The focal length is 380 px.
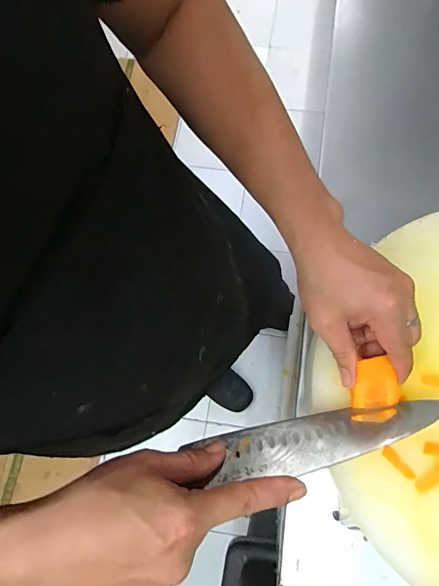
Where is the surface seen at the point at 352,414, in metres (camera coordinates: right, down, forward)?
(0.114, 0.102, 0.320)

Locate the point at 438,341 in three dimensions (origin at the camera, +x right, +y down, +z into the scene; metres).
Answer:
(0.206, 0.045, 0.340)

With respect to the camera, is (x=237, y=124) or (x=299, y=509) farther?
(x=299, y=509)

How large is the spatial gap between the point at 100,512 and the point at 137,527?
0.078ft

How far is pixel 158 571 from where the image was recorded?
245mm

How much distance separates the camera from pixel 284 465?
30.5 cm

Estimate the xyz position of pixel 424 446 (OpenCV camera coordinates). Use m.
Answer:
(0.178, 0.132, 0.320)

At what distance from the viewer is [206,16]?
0.283 metres

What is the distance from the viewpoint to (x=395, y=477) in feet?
1.039

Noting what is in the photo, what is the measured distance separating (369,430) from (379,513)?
67mm

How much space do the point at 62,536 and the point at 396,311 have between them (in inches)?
9.91

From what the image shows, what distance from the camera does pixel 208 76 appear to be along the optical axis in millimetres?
290

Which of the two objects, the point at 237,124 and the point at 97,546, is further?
the point at 237,124

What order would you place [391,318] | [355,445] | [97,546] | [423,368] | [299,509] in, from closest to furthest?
[97,546]
[391,318]
[355,445]
[423,368]
[299,509]

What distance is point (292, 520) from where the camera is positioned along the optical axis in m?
0.555

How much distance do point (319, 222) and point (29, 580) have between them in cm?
28.6

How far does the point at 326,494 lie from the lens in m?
0.576

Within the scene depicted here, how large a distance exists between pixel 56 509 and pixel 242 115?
0.289m

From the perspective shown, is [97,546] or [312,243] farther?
[312,243]

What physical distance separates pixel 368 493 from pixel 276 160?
11.16 inches

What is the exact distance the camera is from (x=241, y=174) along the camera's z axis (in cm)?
32.1

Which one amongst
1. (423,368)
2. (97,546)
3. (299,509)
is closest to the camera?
(97,546)

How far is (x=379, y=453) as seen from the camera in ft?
1.057
